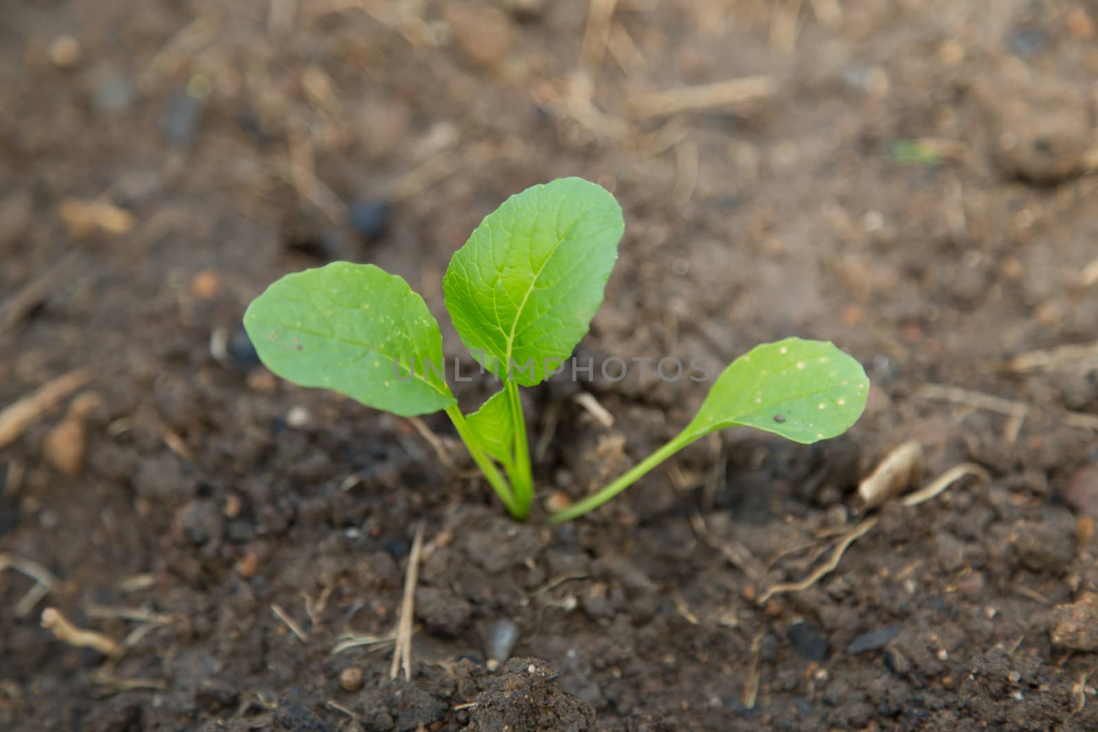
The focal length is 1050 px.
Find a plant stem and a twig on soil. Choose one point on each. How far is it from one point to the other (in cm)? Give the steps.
Plant stem: pixel (623, 479), depth ≈ 15.7 cm
Twig on soil: pixel (407, 610), depth ≈ 15.7 cm
Offset in the image plane ≈ 3.8 cm
Depth offset = 15.7 - 15.7 = 0.0 cm
Distance = sqrt(offset in the image plane^2 + depth offset^2) = sqrt(3.8^2 + 0.0^2) = 3.8 cm
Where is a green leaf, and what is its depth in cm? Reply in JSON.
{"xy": [351, 337], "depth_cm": 14.2}
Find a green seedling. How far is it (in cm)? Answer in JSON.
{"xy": [525, 340], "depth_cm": 14.8}
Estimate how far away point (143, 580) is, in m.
0.17
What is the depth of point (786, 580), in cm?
16.1
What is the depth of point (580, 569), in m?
0.16
